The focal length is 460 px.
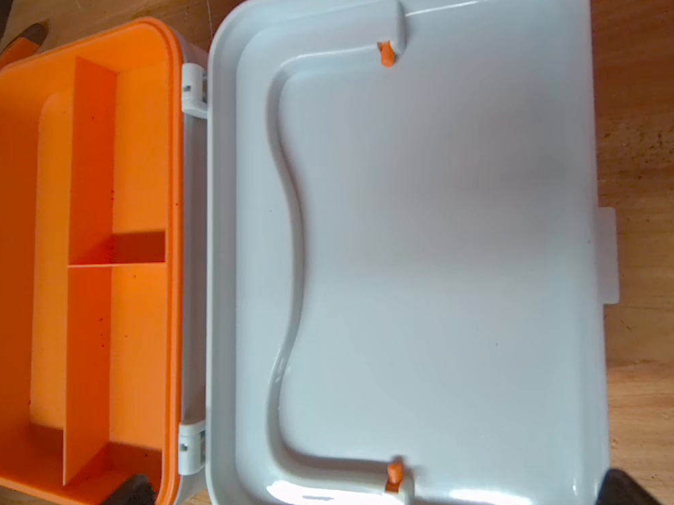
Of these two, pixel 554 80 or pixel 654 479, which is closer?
pixel 554 80

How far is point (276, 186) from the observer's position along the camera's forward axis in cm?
21.7

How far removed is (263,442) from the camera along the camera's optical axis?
0.212 m

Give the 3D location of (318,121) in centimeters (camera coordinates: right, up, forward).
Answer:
(-0.8, 5.8, 21.5)

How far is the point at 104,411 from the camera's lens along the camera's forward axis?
26.1 cm

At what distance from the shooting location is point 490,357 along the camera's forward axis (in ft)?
0.589

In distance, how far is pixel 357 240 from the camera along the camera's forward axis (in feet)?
0.676

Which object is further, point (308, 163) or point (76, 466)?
point (76, 466)

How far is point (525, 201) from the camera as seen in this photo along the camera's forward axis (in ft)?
0.573

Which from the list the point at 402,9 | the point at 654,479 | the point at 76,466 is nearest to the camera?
the point at 402,9

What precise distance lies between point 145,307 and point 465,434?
0.561 ft

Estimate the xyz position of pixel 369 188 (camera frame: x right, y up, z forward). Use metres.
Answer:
(0.015, 0.027, 0.204)

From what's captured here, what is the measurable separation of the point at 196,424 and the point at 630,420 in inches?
8.38

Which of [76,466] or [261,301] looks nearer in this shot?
[261,301]

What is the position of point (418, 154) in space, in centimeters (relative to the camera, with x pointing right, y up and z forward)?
(3.6, 4.0, 19.5)

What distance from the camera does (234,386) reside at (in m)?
0.218

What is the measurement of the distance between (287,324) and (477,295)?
0.285 ft

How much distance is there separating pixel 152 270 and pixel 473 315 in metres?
0.165

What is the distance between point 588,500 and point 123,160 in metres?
0.271

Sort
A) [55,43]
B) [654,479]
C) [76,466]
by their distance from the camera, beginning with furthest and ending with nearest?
[55,43] > [76,466] > [654,479]

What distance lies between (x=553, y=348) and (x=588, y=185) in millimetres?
60

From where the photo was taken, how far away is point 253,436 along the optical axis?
0.214 metres

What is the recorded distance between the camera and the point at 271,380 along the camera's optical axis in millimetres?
215
